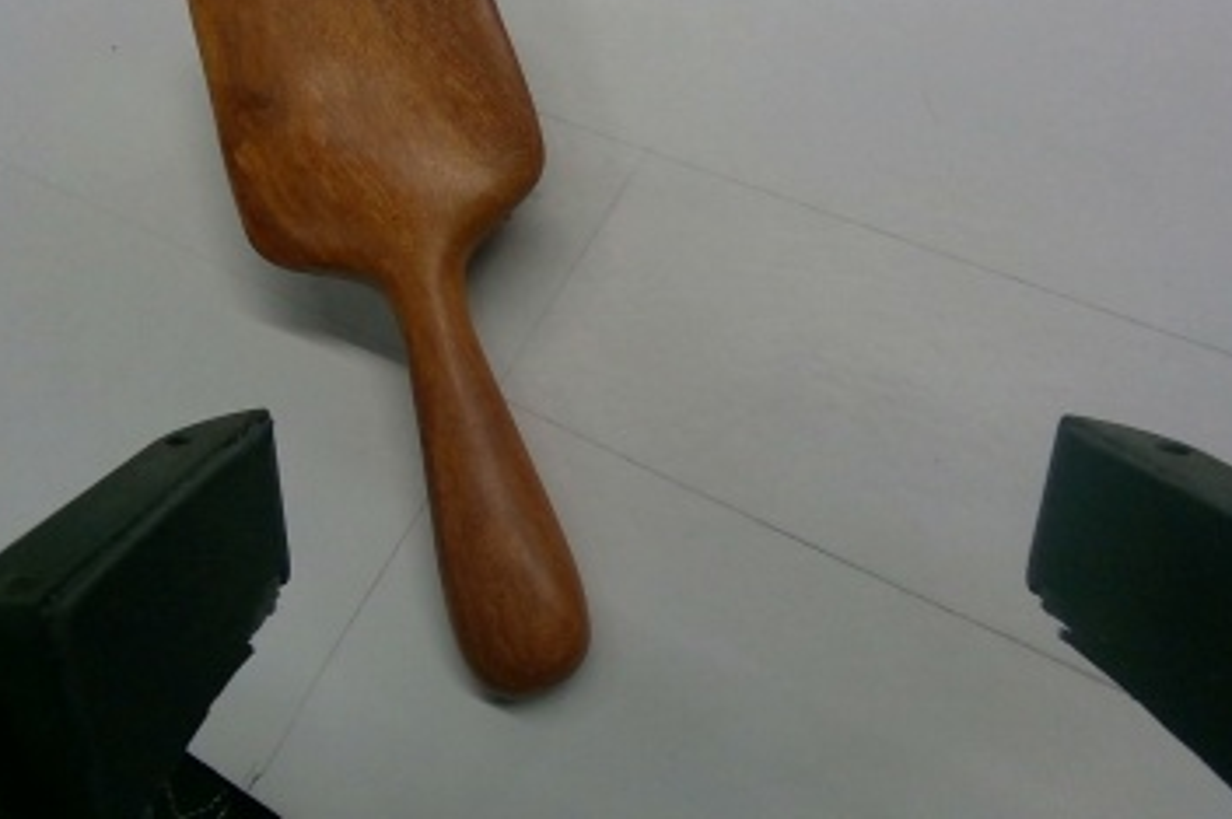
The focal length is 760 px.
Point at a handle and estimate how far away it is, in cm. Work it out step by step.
Position in the image: (509, 579)
Edges: (427, 283), (540, 691)
Apparent size = sqrt((540 - 427)^2 + (691 - 283)^2) = 423 px
Actual size: about 9.7 cm
Distance = focal length * actual size / apparent size = 760 * 9.7 / 423 = 17.4 cm
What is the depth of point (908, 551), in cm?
17.9
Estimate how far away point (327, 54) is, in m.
0.198
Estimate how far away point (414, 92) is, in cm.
19.5
